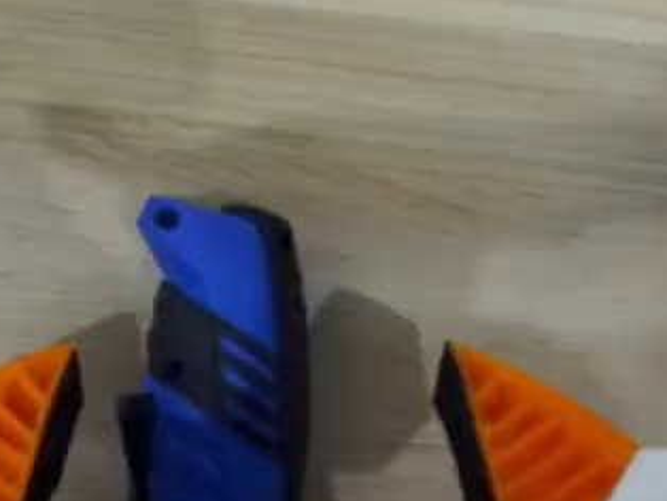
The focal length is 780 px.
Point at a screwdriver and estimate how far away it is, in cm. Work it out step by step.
Position in the image: (219, 446)
Endpoints: (128, 466), (305, 471)
Apparent size = √((305 - 128)² + (471 - 466)²) = 177 px
Actual size ≈ 4.9 cm
Depth = focal length · actual size / apparent size = 780 · 4.9 / 177 = 21.6 cm
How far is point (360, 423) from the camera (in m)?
0.254
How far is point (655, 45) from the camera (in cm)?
25.3
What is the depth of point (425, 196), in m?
0.250
